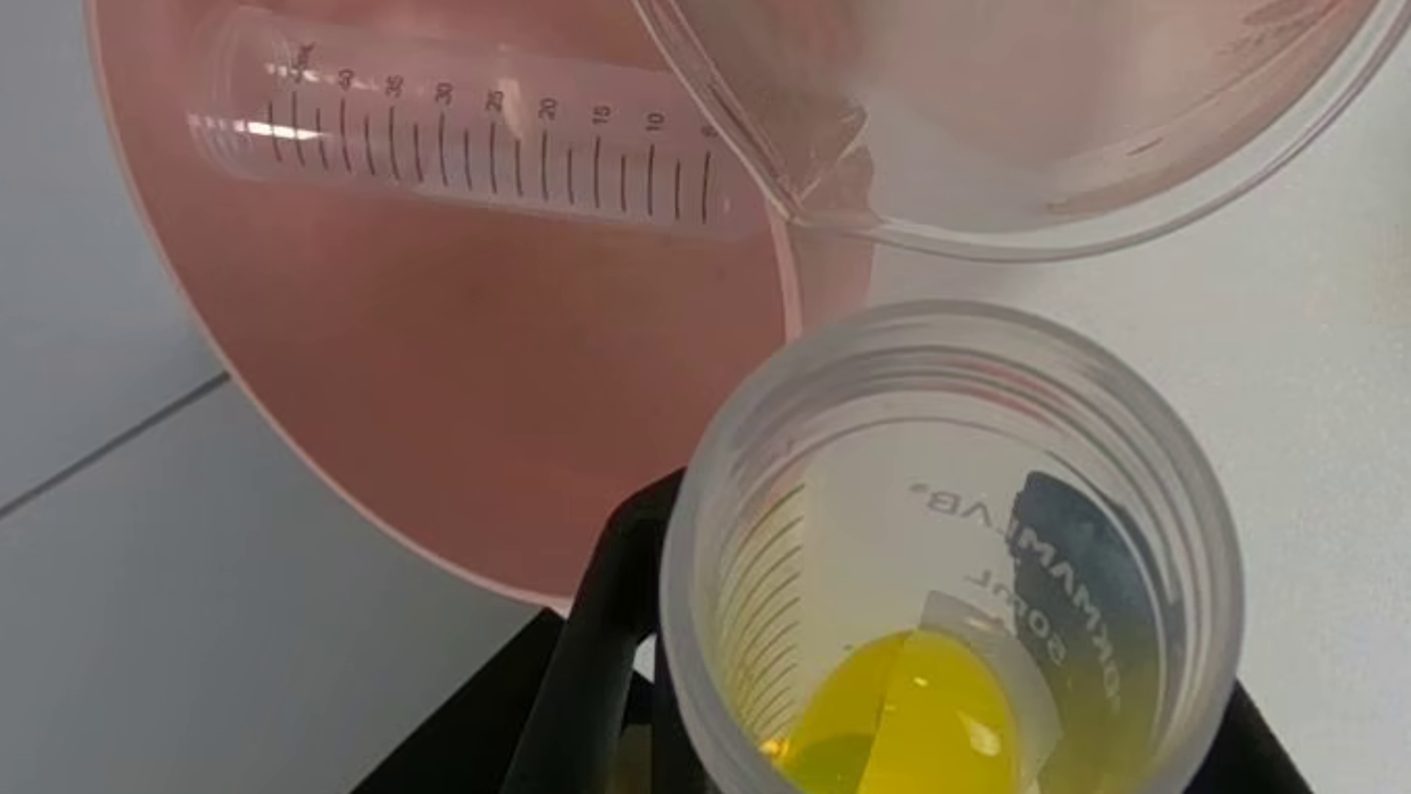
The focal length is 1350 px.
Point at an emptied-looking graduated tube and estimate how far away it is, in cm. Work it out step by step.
Pixel: (462, 123)
Edges: (472, 201), (496, 49)
Span in the image = √((496 − 472)² + (201 − 49)²) = 154 px
Actual span ≈ 2.6 cm
Depth = focal length × actual span ÷ span in the image = 1350 × 2.6 ÷ 154 = 22.8 cm
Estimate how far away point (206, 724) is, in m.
0.57
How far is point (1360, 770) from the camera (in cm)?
27.9
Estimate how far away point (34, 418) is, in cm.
37.4
